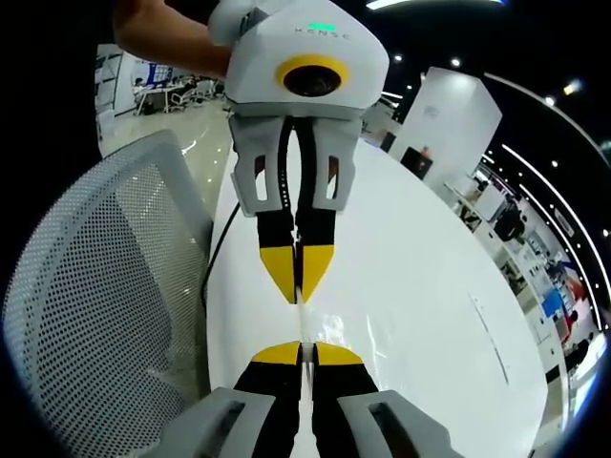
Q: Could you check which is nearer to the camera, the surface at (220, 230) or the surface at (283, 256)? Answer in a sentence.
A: It looks like the surface at (283, 256) is nearer.
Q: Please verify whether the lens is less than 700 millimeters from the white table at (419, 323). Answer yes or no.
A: Yes
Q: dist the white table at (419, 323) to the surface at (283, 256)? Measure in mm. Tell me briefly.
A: About 281 millimeters.
